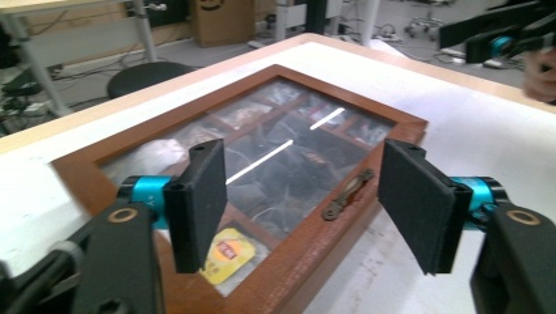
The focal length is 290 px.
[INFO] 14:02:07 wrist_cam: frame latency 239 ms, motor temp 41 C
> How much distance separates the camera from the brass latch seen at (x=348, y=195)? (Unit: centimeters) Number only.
19.4
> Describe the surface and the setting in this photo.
A white table with a light wood edge stands in a cluttered workspace or lab with cables on the floor.
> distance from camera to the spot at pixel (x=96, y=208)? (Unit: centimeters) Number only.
18.4
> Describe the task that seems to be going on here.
A robot gripper seems to be reaching toward a wooden box with a clear lid, perhaps to open or handle it.
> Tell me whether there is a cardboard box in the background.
Yes, a brown cardboard box is on the floor in the background.
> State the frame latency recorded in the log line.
239 ms
